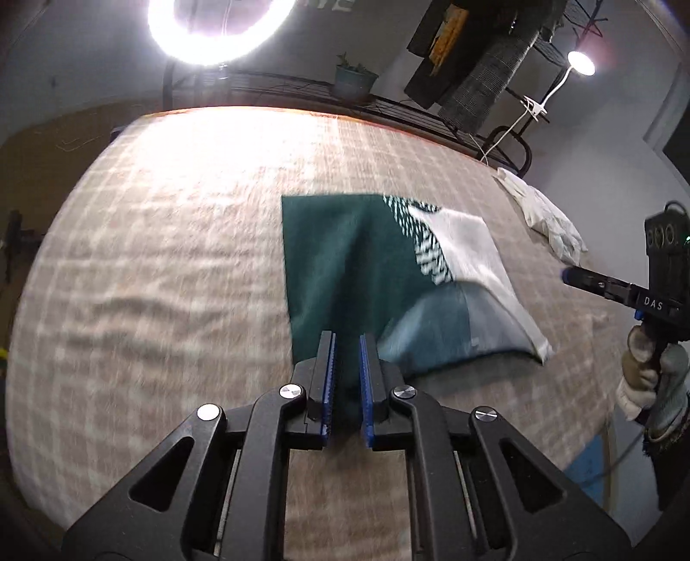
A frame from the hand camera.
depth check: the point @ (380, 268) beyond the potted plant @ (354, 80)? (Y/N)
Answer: N
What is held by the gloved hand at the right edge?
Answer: It is a black hand-held gripper device marked "DAS".
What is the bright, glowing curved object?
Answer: A ring light
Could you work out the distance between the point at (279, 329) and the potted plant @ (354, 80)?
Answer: 882 millimetres
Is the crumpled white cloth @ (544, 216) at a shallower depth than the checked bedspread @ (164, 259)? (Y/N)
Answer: N
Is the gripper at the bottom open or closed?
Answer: The gripper is slightly open, with a gap between its two fingers.
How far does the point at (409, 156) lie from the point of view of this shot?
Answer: Somewhere near 475 millimetres.
